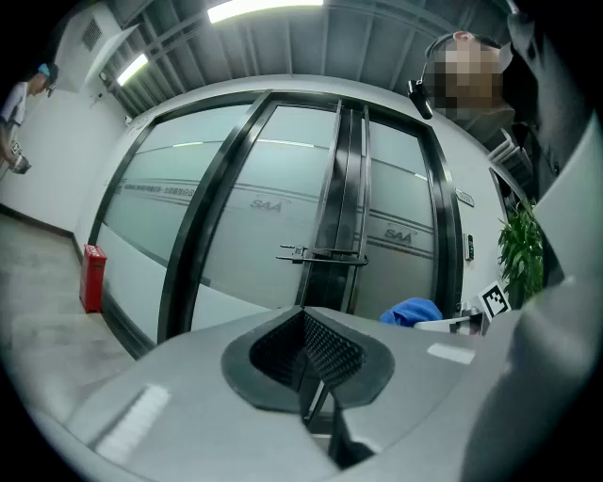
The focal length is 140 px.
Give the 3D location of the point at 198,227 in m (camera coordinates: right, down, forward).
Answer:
(-0.663, -0.082, 0.794)

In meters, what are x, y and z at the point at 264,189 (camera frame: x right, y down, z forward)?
(-0.238, -0.322, 0.860)

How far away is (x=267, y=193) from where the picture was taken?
0.853m

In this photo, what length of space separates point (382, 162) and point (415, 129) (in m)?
0.797

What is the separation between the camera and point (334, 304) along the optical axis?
0.675 meters

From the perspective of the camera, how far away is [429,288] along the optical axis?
67.8cm

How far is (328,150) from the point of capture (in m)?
0.914

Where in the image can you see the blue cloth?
(412, 312)

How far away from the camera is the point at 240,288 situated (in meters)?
0.731

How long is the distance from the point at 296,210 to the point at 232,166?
60.5 centimetres

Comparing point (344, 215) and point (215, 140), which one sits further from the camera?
point (215, 140)

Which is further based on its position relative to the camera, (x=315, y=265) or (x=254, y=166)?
(x=254, y=166)

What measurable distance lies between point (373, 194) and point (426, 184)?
0.515 m

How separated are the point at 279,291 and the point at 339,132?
1219 mm

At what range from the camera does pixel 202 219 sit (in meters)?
0.813

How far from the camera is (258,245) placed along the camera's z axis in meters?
0.782

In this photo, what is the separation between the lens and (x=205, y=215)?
0.828 meters

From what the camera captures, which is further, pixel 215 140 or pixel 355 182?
pixel 215 140
